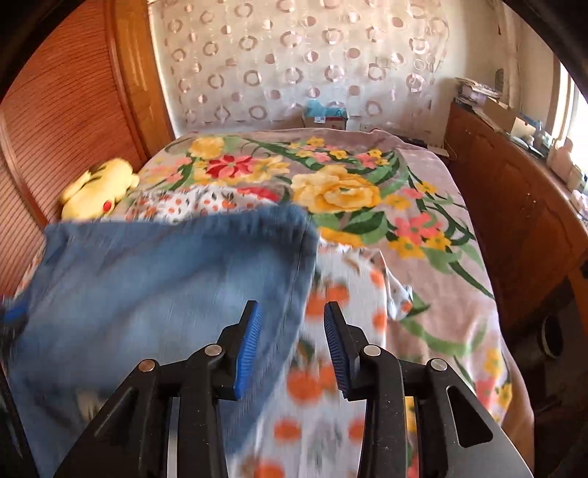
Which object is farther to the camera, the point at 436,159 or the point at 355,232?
the point at 436,159

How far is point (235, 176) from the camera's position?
77.7cm

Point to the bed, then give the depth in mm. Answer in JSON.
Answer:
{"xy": [423, 206], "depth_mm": 636}

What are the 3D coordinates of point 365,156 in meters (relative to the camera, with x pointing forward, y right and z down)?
(0.828, 0.290, -0.376)

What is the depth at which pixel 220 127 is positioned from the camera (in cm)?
162.4

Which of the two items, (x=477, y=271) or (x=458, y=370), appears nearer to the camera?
(x=458, y=370)

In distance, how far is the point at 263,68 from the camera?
1.221 m

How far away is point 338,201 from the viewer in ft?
2.138

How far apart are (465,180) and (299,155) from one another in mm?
1164

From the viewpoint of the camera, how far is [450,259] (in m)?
0.498

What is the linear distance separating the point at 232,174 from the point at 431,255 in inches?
27.52

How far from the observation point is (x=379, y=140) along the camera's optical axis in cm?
90.5

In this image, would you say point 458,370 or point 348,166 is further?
point 348,166

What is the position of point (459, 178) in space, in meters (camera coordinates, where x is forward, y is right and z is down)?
(1.217, 1.156, -0.507)

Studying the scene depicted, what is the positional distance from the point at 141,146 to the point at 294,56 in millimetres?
1134

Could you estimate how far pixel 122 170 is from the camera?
2.187 ft

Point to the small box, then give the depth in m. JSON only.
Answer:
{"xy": [324, 118], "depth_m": 1.336}

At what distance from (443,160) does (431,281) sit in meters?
1.373

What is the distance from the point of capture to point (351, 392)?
0.225 ft
